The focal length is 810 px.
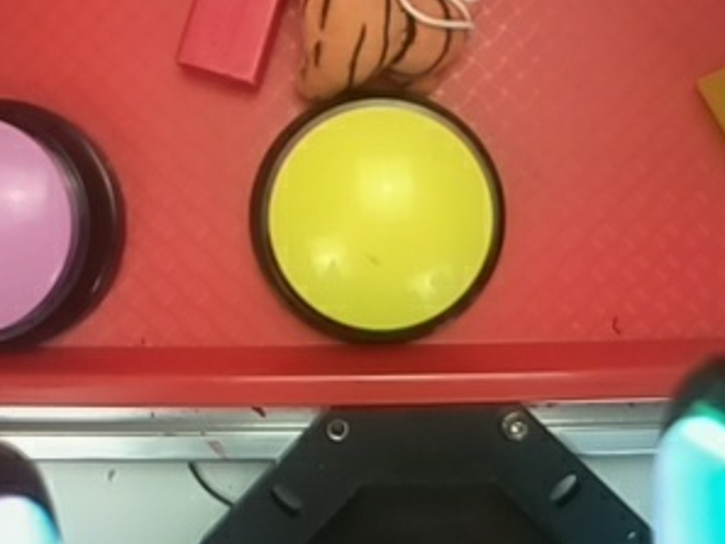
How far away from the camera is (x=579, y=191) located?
30.4 cm

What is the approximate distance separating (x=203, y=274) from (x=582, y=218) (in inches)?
5.69

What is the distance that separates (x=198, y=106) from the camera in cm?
30.3

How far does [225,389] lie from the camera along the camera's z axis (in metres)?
0.290

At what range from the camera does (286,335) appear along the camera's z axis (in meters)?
0.306

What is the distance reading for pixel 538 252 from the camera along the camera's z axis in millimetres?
304

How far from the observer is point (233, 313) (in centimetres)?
30.6

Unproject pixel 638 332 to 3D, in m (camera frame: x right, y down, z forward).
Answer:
(0.104, 0.024, 0.306)

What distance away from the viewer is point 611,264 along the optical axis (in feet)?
1.000

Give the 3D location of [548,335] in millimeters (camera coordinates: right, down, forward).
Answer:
(70, 24, 306)

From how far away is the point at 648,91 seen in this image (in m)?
0.303

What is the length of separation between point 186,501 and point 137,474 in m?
0.021

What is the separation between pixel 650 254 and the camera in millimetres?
305

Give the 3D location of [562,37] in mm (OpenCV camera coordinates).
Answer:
(77, -89, 302)
